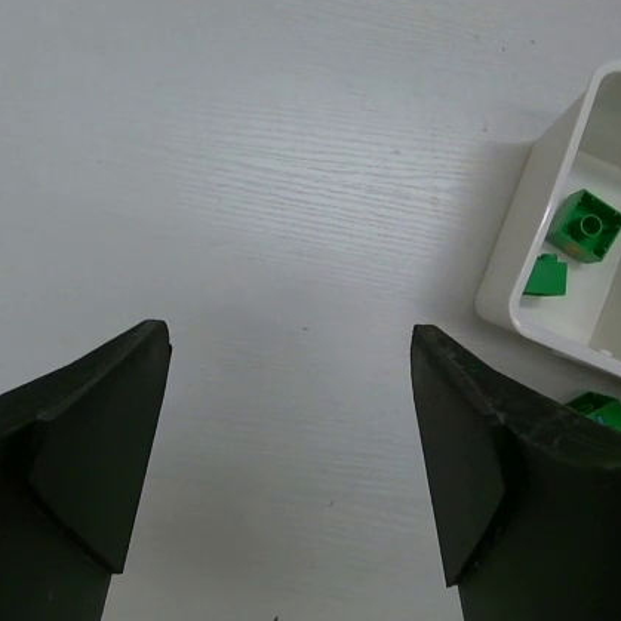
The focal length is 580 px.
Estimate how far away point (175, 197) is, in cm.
35.9
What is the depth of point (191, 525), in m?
0.349
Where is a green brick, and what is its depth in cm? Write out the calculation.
Position in the image: (587, 224)
Edge pixels: (567, 254), (602, 201)
Size in pixels = √((602 - 567)² + (254 - 201)²) = 64 px
Actual size ≈ 3.7 cm
Depth = focal length × actual size / size in pixels = 580 × 3.7 / 64 = 33.5 cm
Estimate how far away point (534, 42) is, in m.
0.375
